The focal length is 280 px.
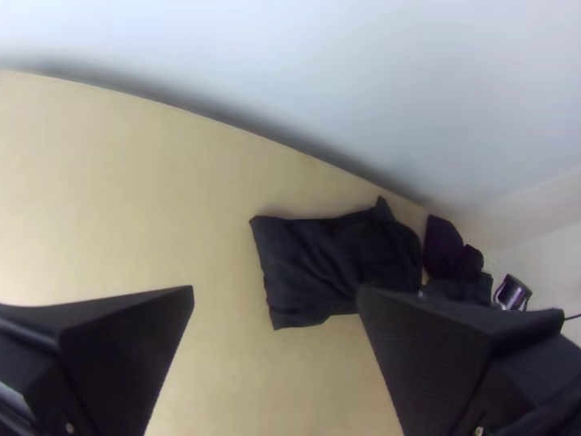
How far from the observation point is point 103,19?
292mm

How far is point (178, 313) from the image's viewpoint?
9.2 cm

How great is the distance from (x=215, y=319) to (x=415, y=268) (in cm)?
43.2

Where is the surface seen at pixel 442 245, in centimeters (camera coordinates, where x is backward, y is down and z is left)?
(-64.2, 6.8, -39.5)

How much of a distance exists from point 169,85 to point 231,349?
46.8 cm

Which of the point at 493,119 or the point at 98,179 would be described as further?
the point at 493,119

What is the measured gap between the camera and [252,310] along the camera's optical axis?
1.174 feet

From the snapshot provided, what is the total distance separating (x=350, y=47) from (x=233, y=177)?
0.947ft

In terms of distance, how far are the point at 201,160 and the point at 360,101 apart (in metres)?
0.328

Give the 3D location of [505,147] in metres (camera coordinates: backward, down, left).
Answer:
(-0.585, -0.197, -0.601)

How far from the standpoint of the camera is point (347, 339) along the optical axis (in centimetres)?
43.3

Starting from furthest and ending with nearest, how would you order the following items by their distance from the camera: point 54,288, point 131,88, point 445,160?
point 445,160, point 131,88, point 54,288

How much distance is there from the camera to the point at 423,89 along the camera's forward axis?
1.498ft

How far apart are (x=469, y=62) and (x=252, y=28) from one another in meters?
0.386

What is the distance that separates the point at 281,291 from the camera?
0.374 meters

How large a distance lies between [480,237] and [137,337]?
155.4 centimetres

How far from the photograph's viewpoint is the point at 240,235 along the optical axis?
0.383 meters

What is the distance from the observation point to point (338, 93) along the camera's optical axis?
1.607 ft

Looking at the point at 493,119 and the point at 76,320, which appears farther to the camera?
the point at 493,119

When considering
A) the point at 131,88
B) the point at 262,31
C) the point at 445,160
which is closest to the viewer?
the point at 262,31

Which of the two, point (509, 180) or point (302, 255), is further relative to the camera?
point (509, 180)

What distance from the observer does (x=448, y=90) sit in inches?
17.53

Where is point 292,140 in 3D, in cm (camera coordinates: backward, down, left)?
(-63.0, -18.1, -0.6)
